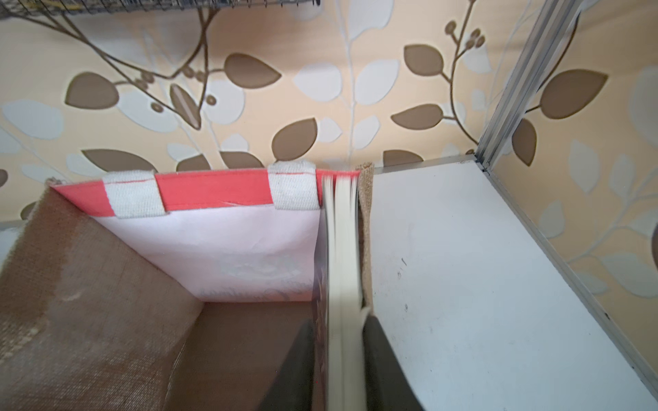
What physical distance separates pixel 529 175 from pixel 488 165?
88 mm

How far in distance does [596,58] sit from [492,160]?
221 millimetres

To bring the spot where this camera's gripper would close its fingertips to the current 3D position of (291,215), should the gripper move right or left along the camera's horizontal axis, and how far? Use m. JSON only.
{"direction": "left", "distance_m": 0.036}

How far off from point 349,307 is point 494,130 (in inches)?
21.17

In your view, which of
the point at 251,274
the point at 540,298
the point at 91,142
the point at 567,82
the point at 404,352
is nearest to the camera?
the point at 251,274

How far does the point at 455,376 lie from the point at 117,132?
0.626 m

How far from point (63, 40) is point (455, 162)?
2.216 ft

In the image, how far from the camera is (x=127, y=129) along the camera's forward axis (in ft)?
1.316

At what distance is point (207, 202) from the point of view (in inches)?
7.26

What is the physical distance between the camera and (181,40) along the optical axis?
324 millimetres

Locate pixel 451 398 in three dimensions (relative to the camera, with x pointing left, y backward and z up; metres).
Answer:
(-0.135, -0.267, -0.213)

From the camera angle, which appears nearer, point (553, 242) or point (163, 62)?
point (163, 62)

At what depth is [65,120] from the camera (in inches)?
14.90

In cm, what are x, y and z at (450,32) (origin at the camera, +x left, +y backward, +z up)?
(-17.9, -35.5, 24.3)

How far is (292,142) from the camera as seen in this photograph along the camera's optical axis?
457 millimetres

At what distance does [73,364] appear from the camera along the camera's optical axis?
169 mm

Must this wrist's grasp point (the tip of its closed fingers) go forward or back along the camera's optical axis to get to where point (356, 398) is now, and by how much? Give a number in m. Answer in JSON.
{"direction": "back", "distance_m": 0.024}

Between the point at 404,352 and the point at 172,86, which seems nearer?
the point at 404,352

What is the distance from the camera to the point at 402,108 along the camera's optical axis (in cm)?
43.5

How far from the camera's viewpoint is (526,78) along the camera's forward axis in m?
0.400

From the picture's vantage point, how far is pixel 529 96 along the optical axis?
1.370 ft

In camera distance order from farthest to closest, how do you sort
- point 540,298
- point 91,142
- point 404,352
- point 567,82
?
point 91,142 → point 567,82 → point 540,298 → point 404,352

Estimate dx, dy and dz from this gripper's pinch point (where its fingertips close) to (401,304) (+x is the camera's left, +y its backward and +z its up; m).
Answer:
(-0.096, -0.240, -0.089)

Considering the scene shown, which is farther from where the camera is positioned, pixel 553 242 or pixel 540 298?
pixel 553 242

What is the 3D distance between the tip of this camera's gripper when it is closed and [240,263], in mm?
184

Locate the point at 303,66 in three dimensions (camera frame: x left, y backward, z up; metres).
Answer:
(0.049, -0.365, 0.200)

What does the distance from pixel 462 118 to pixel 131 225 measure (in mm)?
541
